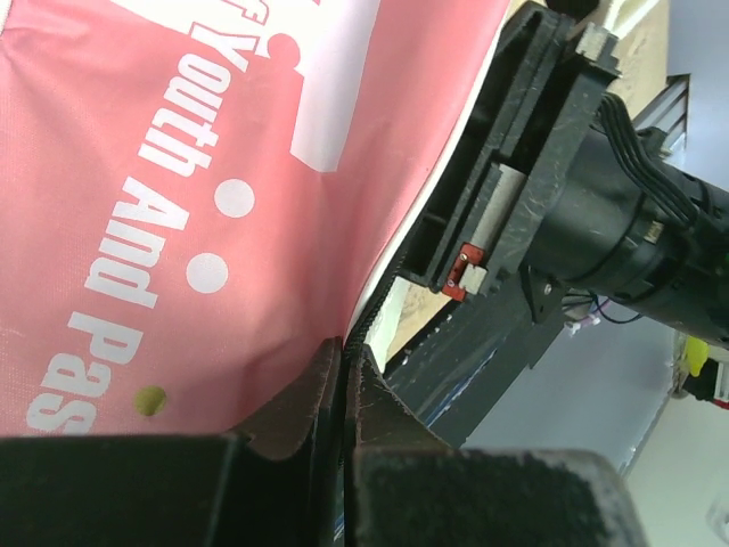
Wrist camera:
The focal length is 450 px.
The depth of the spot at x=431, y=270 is 15 cm.
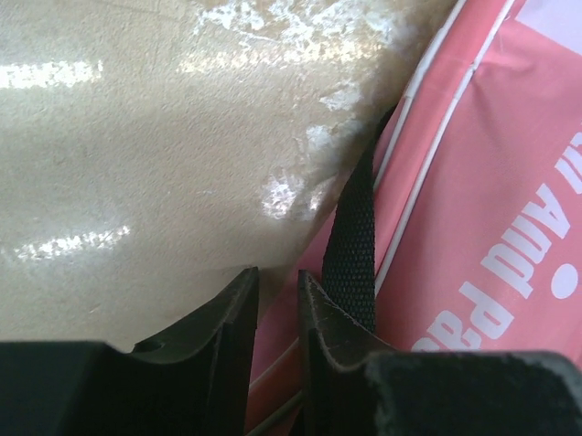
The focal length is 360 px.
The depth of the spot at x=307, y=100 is 13 cm.
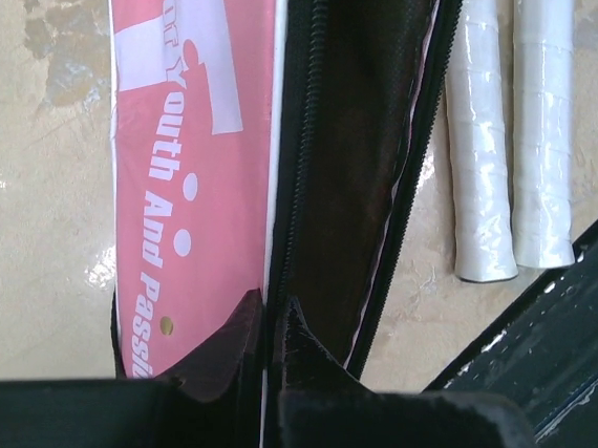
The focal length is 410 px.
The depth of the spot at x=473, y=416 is 3 cm.
